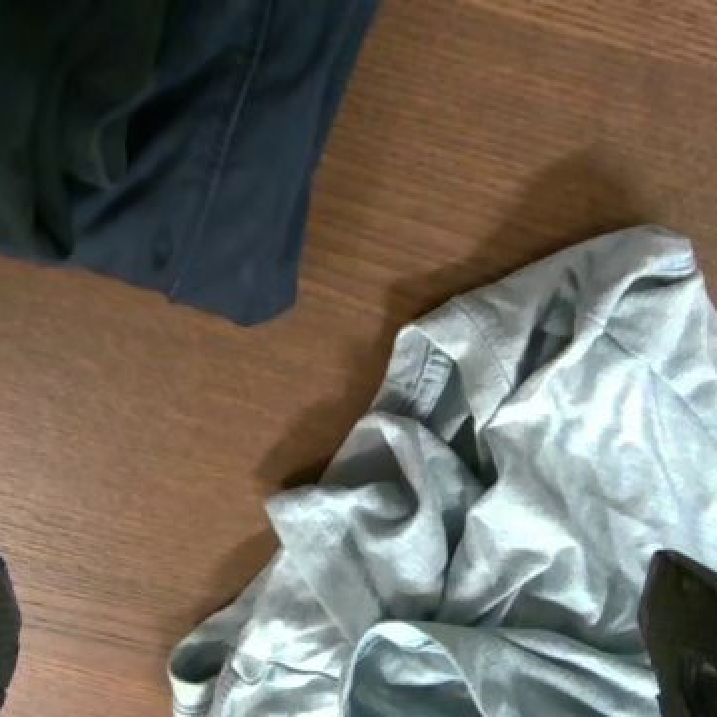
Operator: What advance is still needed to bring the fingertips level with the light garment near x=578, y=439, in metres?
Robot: 0.130 m
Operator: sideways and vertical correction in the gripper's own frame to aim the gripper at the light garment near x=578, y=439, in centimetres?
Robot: right: 9.0 cm, down: 5.8 cm
